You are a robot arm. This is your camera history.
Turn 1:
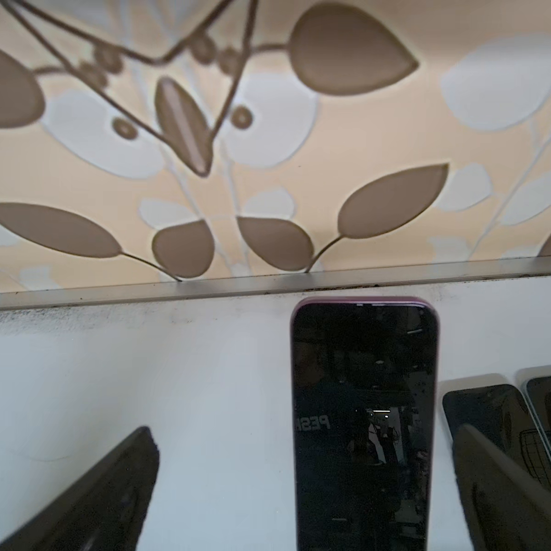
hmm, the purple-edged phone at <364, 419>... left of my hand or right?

Right

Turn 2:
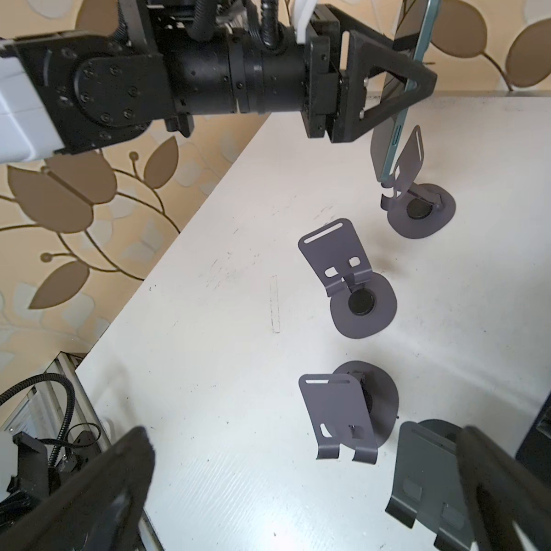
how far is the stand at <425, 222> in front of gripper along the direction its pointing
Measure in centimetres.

32.6 centimeters

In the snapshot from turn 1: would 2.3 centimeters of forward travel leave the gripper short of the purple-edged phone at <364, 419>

Yes

